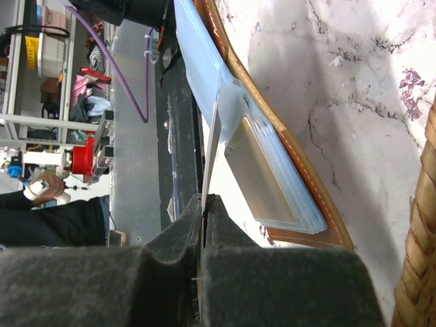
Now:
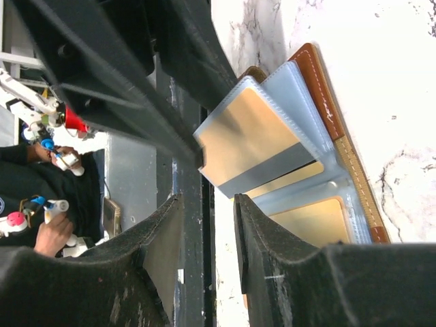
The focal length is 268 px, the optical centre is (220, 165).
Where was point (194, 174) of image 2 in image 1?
[191, 174]
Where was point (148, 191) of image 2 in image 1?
[152, 205]
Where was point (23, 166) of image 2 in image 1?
[30, 213]
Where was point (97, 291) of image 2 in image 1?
on the gripper
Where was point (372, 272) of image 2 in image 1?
on the gripper
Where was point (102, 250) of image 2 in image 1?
on the gripper
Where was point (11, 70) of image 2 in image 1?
[20, 131]
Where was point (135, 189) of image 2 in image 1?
[140, 210]
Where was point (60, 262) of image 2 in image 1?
on the gripper
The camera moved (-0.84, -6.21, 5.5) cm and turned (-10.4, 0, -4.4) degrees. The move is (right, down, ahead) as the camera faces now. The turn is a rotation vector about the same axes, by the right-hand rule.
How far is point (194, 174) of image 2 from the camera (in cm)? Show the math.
Same point in image 1: (191, 174)
Lens distortion: small
With the camera's turn undone = (191, 174) rotated by (10.4, 0, 4.4) degrees = (192, 123)
Shift in y = 123 - 174 = -51 px
Pixels from centre = 123 - 165 = -42 px
Depth = (focal length * move down - pixels from centre * move ahead) / shift = (268 * (-6.21) - (-42) * 5.5) / (-51) = (-1664.28 - (-231)) / (-51) = -1433.28 / (-51) = 28.1 cm
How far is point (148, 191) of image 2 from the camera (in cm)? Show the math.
Same point in image 1: (152, 205)
Lens distortion: small
With the camera's turn undone = (152, 205) rotated by (10.4, 0, 4.4) degrees = (152, 151)
Shift in y = 151 - 191 = -40 px
Pixels from centre = 151 - 165 = -14 px
Depth = (focal length * move down - pixels from centre * move ahead) / shift = (268 * (-6.21) - (-14) * 5.5) / (-40) = (-1664.28 - (-77)) / (-40) = -1587.28 / (-40) = 39.7 cm
